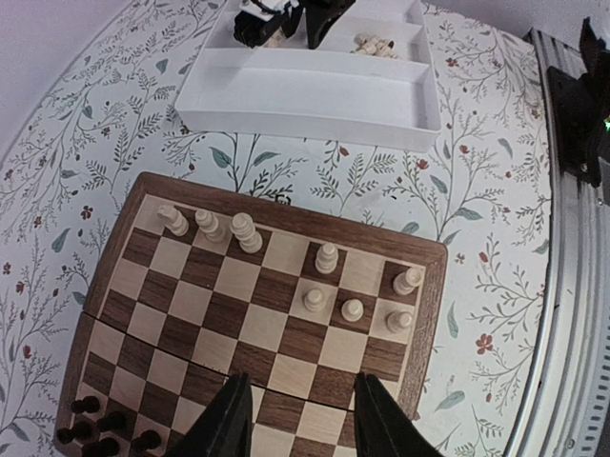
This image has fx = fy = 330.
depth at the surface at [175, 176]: 12.1 in
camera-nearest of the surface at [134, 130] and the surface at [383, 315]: the surface at [383, 315]
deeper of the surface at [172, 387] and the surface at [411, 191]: the surface at [411, 191]
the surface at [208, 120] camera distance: 12.2 in
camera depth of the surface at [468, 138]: 12.4 in
